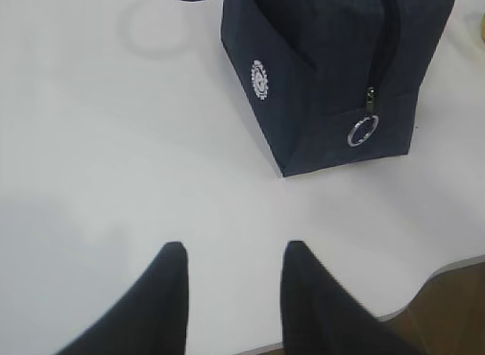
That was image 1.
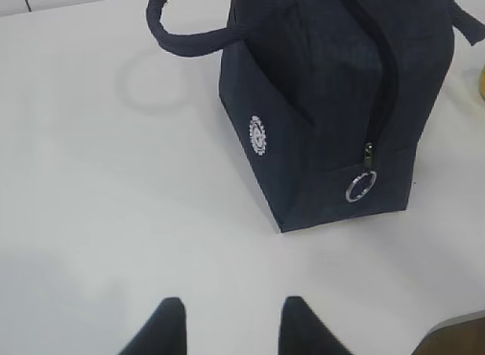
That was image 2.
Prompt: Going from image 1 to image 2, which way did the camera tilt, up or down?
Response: up

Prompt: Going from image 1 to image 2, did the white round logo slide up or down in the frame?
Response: down

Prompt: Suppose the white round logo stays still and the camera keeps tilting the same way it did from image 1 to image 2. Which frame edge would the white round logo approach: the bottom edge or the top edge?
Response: the bottom edge

